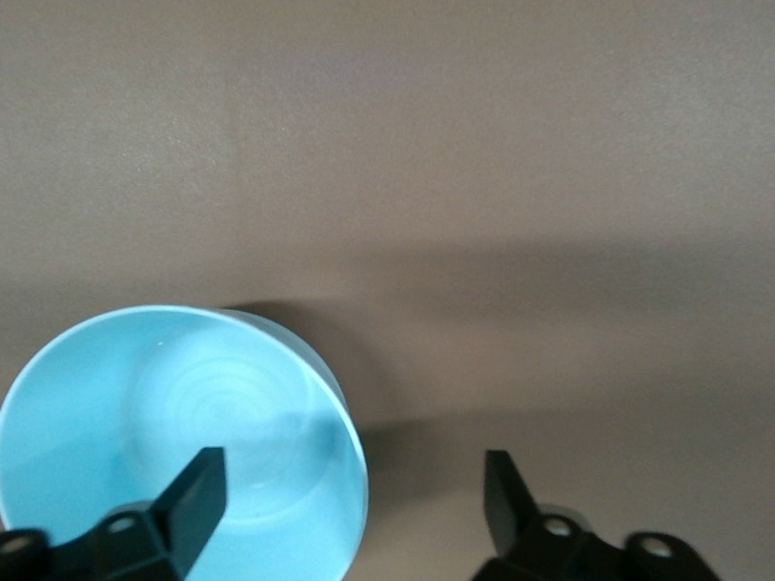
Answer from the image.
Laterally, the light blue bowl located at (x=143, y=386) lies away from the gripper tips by 3.5 inches left.
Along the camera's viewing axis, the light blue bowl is 7.3 inches out.
